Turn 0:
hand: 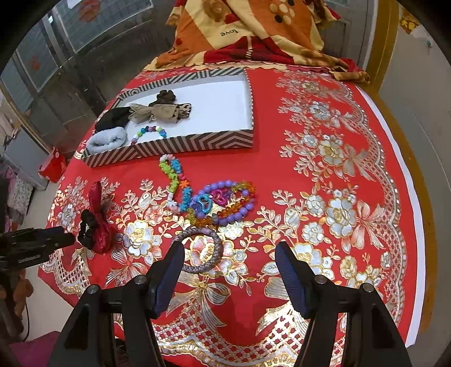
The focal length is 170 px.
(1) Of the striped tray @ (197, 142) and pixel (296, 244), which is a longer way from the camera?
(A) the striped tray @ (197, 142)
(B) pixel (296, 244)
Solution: A
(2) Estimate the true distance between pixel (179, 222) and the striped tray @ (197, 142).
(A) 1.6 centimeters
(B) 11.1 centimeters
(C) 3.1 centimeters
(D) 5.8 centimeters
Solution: B
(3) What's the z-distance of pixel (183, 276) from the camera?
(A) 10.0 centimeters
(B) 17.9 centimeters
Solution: B
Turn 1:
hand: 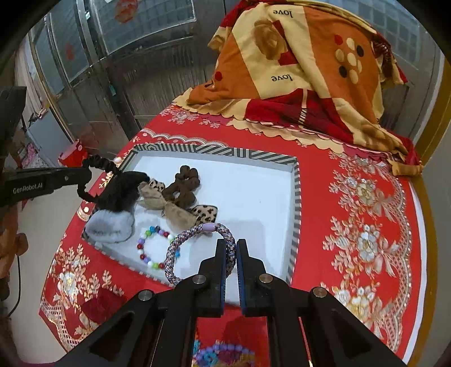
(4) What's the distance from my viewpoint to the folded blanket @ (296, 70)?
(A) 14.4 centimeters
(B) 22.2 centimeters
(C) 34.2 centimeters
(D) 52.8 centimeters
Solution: C
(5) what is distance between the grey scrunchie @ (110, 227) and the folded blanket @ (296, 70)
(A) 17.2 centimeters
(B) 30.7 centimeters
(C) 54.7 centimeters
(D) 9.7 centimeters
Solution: C
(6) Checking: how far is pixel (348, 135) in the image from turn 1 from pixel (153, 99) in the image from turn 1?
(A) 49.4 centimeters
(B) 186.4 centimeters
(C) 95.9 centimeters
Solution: C
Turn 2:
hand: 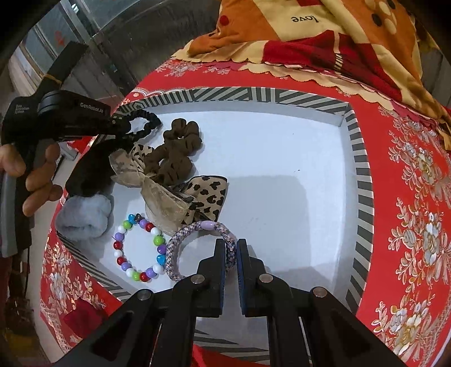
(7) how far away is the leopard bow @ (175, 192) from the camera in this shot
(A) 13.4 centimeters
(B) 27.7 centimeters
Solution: A
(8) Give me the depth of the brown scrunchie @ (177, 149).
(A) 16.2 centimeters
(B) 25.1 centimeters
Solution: A
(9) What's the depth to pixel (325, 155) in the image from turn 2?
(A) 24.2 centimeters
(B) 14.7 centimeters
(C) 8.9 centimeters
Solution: B
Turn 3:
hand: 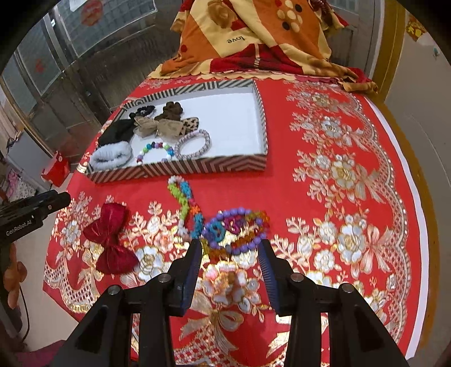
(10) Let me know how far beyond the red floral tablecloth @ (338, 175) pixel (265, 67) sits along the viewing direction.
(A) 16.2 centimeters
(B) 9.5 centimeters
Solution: A
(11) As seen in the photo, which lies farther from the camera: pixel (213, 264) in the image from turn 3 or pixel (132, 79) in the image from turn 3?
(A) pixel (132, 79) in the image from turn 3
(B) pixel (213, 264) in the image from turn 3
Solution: A
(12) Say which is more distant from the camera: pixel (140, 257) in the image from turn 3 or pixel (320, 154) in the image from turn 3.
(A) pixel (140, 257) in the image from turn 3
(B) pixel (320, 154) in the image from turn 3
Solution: B
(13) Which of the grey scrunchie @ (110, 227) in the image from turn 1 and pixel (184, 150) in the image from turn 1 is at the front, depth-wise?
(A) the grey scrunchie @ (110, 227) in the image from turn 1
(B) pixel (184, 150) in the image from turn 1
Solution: A
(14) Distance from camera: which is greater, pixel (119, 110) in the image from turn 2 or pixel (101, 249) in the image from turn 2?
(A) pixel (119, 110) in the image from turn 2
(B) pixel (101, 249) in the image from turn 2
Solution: A
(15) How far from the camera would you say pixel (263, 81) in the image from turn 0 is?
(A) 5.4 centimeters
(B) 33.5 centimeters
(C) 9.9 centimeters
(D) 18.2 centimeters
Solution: B
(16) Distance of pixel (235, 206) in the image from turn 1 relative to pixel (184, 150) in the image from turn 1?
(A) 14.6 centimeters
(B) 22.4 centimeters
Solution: A
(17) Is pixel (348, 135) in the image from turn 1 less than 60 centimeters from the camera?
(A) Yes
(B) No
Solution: A
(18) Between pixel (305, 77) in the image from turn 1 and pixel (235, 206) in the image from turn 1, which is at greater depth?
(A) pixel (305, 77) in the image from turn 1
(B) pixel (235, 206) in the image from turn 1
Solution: A
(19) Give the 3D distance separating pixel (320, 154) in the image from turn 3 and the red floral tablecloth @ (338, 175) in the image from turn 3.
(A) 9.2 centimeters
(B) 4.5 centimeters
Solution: B
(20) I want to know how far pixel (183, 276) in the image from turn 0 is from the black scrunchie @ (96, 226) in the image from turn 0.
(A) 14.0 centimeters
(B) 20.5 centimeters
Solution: A
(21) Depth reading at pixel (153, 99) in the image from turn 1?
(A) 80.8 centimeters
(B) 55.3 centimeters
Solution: A
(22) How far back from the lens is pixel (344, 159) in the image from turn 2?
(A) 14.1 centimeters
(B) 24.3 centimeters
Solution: A
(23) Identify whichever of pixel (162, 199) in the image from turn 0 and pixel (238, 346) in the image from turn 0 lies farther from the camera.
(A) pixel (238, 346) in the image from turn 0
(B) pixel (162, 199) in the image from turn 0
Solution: B
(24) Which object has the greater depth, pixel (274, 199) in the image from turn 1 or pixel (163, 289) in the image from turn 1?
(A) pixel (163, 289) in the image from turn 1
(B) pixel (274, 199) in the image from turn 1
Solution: B
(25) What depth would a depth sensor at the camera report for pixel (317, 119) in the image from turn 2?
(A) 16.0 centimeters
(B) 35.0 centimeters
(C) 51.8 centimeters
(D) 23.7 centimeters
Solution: A
